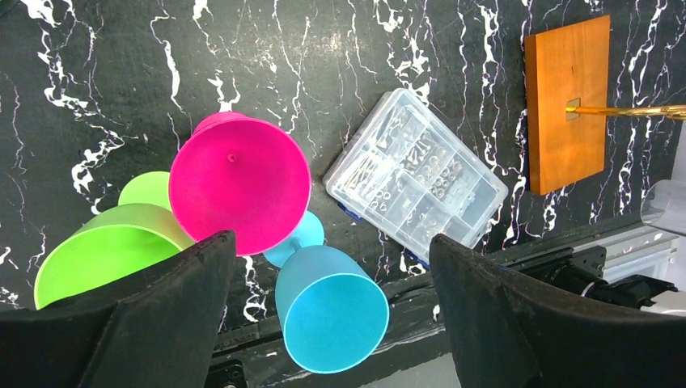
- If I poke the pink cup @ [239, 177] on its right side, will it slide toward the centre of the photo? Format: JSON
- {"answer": "no"}
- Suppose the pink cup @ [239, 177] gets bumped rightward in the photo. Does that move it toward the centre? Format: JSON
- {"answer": "yes"}
